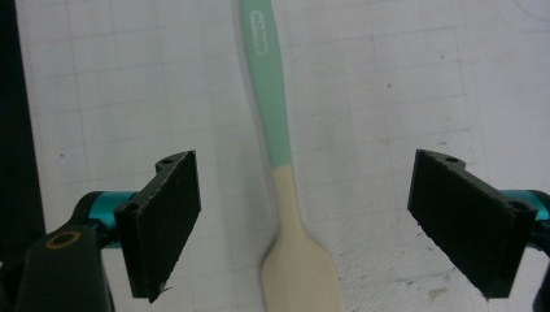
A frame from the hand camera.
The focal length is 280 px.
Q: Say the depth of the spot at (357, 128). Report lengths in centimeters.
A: ~16 centimeters
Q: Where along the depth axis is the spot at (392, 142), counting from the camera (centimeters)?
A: ~16 centimeters
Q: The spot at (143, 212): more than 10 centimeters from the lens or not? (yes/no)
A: no
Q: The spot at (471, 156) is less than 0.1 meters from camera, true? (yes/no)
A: no
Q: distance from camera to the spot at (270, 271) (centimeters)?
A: ~16 centimeters
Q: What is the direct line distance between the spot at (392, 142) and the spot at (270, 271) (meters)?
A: ~0.10 meters
